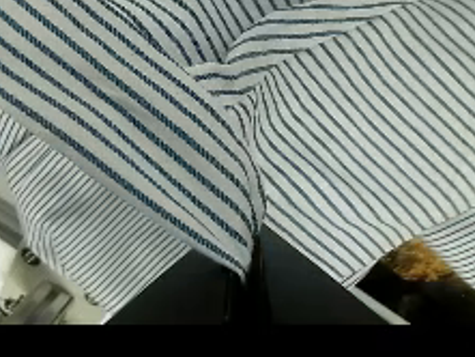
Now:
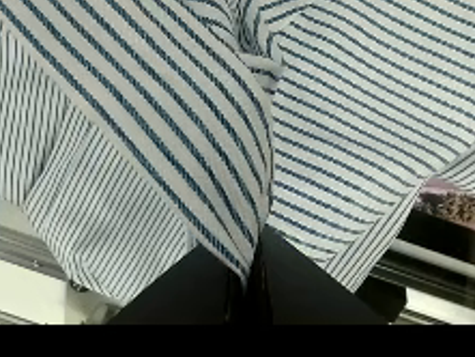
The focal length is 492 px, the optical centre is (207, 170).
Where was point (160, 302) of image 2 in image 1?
on the gripper
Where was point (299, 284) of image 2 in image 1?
on the gripper
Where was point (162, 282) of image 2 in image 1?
on the gripper
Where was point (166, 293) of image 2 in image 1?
on the gripper
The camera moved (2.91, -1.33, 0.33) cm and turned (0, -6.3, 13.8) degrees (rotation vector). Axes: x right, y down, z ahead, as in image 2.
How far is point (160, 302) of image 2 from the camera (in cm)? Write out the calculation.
Match in image 1: it moves with the camera, so can't triangulate
Depth: about 11.4 cm
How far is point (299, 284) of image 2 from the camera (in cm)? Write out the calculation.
Match in image 1: it moves with the camera, so can't triangulate
Depth: about 12.1 cm
